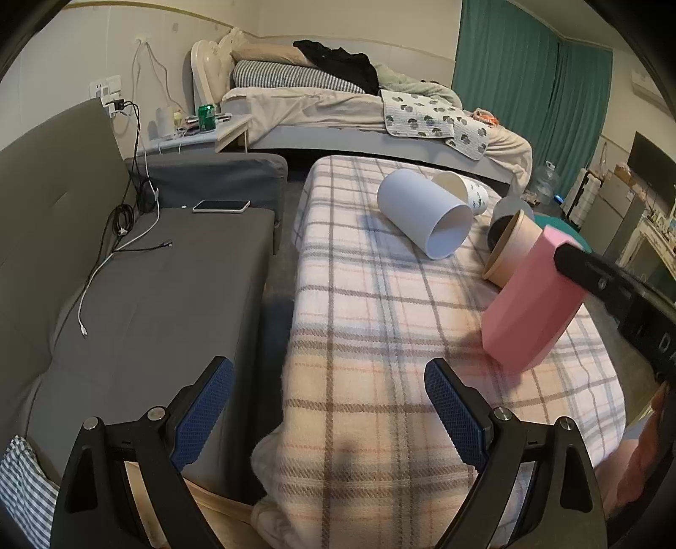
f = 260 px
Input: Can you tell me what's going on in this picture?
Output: A gripper is at a table covered with a plaid cloth where several cups lie or stand, including a pink one, with a grey sofa alongside and a bed and teal curtains behind.
Input: How far from the camera would you say the pink cup at [530, 304] is (cm)? Round it. Spell it out.
Output: thirteen centimetres
Input: The grey sofa at [140, 296] and the phone at [222, 206]: which of them is farther from the lens?
Output: the phone
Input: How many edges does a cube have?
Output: Twelve edges
Input: How much is the distance from the pink cup at [530, 304] to the grey sofa at [140, 296] (cm)? Round it. Spell it out.
Output: sixty-one centimetres
Input: Pixel [516, 340]: less than 30 centimetres from camera?
Output: yes
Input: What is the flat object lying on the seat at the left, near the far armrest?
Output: It looks like a phone.
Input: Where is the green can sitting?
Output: The green can is on the small white table next to the bed.
